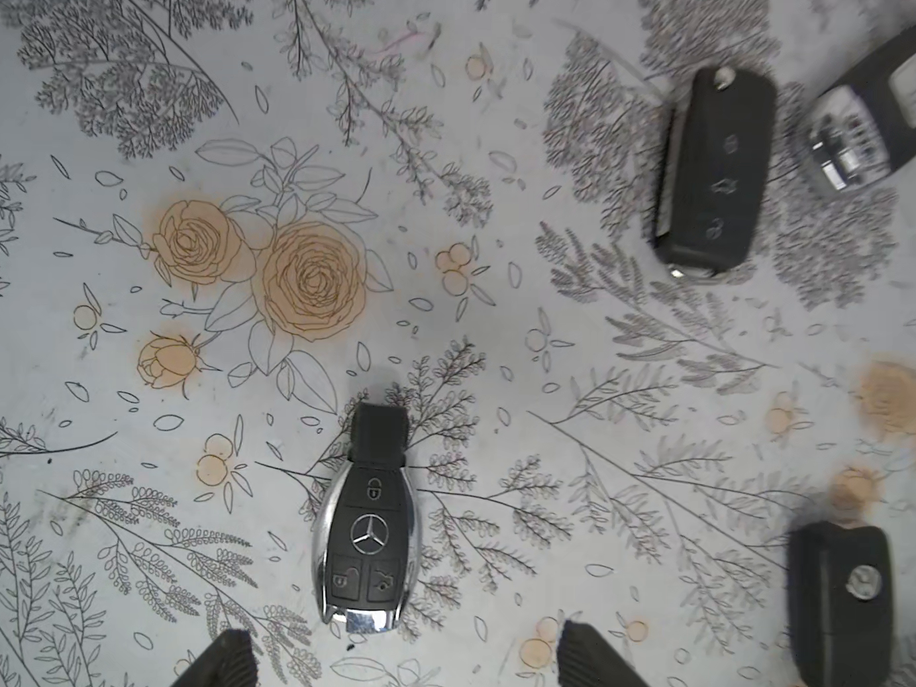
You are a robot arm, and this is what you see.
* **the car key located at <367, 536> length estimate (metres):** 0.074
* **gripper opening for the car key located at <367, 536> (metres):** 0.034
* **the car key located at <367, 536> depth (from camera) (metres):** 0.151
